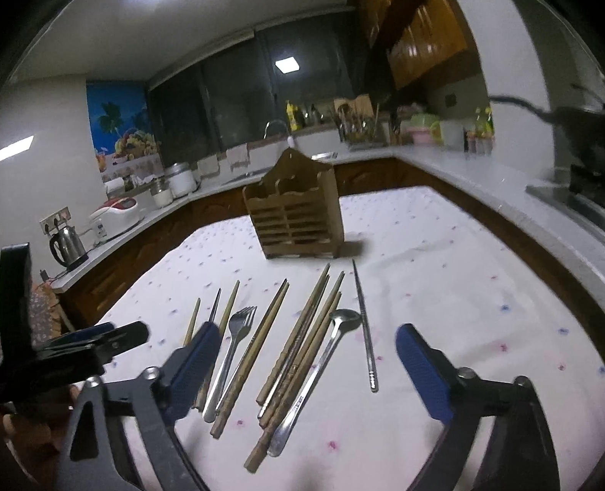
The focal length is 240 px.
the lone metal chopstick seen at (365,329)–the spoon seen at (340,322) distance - 31mm
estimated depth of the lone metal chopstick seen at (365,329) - 226mm
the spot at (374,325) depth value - 229mm
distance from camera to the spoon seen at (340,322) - 247mm
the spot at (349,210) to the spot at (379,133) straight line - 1360mm
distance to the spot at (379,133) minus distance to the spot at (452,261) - 1309mm
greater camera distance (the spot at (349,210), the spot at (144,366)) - the spot at (349,210)
